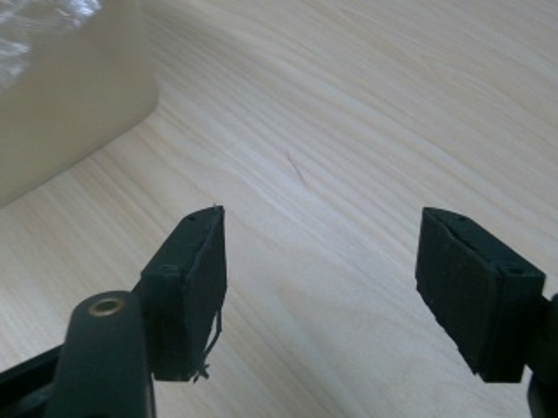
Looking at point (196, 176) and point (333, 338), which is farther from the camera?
point (196, 176)

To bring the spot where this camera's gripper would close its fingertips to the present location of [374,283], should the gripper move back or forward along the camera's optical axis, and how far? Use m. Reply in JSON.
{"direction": "forward", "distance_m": 0.058}

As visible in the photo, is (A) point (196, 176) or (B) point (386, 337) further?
(A) point (196, 176)

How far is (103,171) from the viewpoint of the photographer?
195 mm

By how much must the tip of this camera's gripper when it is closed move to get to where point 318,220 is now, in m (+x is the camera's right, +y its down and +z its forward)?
(0.008, -0.001, 0.074)

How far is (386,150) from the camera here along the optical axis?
0.212m

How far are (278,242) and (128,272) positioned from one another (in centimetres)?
6.8

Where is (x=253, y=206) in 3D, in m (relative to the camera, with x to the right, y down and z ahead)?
(-0.012, -0.001, 0.188)

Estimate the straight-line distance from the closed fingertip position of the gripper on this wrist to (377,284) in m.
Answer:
0.072

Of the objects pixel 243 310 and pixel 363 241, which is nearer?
pixel 243 310

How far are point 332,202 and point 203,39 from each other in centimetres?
14.9

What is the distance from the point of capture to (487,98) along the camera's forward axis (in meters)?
0.239

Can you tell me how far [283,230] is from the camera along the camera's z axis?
0.182 meters

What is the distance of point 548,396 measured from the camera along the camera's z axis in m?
0.062

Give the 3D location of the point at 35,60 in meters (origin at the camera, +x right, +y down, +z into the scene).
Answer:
(-0.079, -0.048, 0.124)

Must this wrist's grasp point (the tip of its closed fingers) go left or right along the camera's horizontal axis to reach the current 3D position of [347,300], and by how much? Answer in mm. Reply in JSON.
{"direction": "right", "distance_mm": 18}

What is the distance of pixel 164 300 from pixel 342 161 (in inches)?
6.03

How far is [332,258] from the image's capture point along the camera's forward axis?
176mm

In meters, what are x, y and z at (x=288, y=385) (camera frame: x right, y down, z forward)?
(0.004, 0.069, 0.147)

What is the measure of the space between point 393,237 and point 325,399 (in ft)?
0.263

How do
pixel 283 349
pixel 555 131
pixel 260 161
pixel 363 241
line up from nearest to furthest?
1. pixel 283 349
2. pixel 363 241
3. pixel 260 161
4. pixel 555 131

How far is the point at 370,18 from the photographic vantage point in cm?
27.8

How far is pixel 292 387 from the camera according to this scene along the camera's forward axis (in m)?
0.147

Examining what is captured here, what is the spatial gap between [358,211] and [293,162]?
4.4cm

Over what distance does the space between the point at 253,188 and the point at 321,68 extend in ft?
0.341

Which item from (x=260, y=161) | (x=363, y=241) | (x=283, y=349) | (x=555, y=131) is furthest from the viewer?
(x=555, y=131)

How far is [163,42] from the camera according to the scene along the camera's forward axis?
25.0cm
